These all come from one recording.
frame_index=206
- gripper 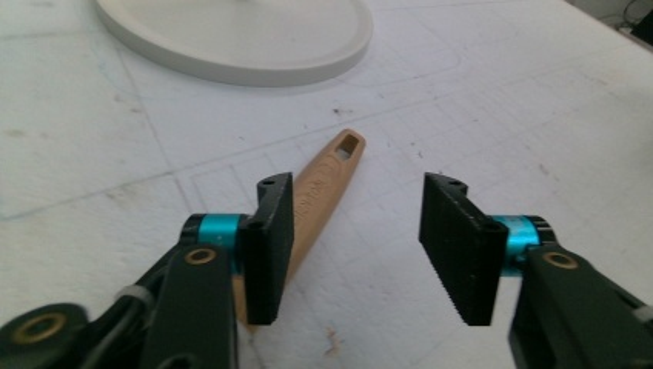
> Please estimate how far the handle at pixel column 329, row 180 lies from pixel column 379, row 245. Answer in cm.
Straight line: 4.0 cm.
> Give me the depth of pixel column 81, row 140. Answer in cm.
Maybe 15.9 cm.
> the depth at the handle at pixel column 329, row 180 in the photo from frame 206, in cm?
It's roughly 16.6 cm from the lens.
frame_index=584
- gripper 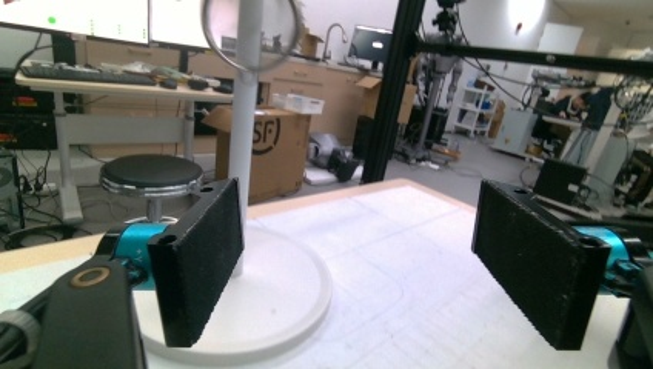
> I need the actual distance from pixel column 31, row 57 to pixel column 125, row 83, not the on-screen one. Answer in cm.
Somewhere around 48.1 cm.
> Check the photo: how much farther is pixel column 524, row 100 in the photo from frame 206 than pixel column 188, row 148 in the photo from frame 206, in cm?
Roughly 11.2 cm farther from the camera.
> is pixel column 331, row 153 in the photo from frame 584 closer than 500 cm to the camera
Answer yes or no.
Yes
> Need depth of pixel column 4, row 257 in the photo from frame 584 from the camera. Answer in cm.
32.3 cm, roughly.
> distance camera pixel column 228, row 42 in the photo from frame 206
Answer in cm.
Close to 21.8 cm.
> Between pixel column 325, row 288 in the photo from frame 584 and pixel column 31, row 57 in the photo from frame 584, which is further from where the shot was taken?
Probably pixel column 31, row 57 in the photo from frame 584.
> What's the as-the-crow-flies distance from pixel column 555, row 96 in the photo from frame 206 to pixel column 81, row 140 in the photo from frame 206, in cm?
It's about 36.0 cm.
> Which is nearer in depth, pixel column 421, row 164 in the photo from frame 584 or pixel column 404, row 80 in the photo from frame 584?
Going with pixel column 404, row 80 in the photo from frame 584.
